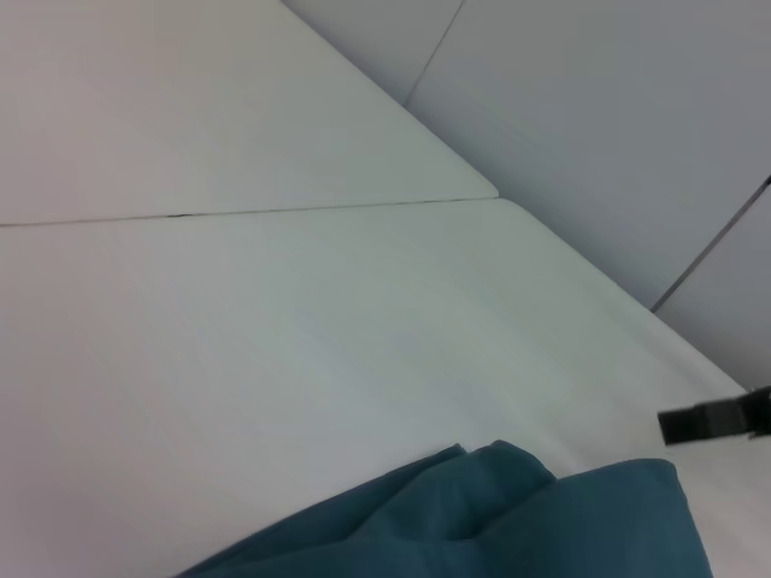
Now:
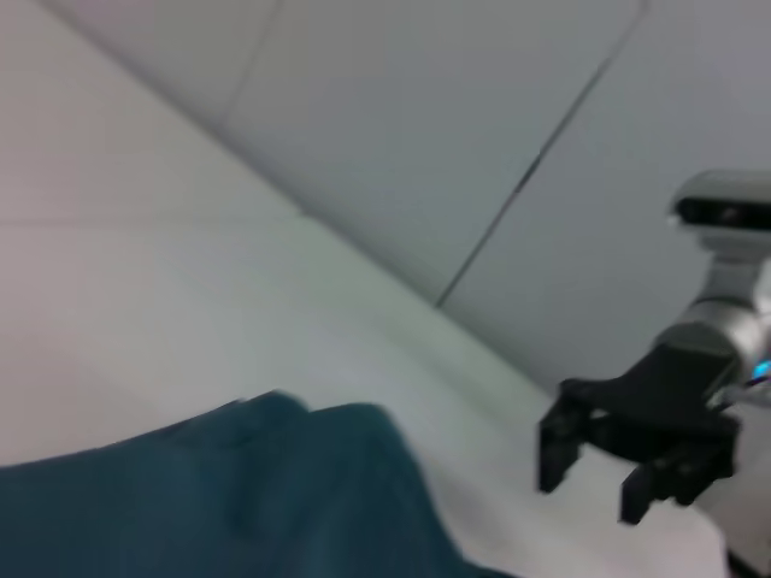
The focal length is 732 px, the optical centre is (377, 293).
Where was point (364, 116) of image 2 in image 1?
[583, 87]
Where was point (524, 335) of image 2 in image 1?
[762, 357]
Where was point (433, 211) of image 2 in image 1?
[658, 202]
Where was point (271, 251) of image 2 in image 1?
[472, 245]
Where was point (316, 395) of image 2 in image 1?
[530, 436]
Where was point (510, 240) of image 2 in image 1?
[755, 242]
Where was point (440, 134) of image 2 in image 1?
[676, 111]
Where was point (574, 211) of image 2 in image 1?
out of view
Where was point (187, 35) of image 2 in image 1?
out of view
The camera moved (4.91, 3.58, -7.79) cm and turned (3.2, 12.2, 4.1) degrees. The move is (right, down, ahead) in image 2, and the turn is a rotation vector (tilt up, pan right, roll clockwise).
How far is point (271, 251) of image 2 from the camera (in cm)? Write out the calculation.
In image 1: (472, 245)
Lens distortion: small
Corrected for the turn = (472, 245) rotated by (-3.2, -12.2, -4.1) degrees = (313, 285)
Parallax in x = 313 - 271 = 42 px
Pixels from centre = 313 - 377 = -64 px
Depth = (focal length * move right - pixels from centre * move ahead) / parallax = (732 * 4.91 - (-64) * (-7.79)) / 42 = (3594.12 - 498.56) / 42 = 3095.56 / 42 = 73.7 cm
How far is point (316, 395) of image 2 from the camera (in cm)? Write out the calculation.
In image 1: (530, 436)
Lens distortion: small
Corrected for the turn = (530, 436) rotated by (-3.2, -12.2, -4.1) degrees = (384, 470)
Parallax in y = 470 - 395 = 75 px
Pixels from centre = 470 - 293 = 177 px
Depth = (focal length * move down - pixels from centre * move ahead) / parallax = (732 * 3.58 - 177 * (-7.79)) / 75 = (2620.56 - (-1378.83)) / 75 = 3999.39 / 75 = 53.3 cm
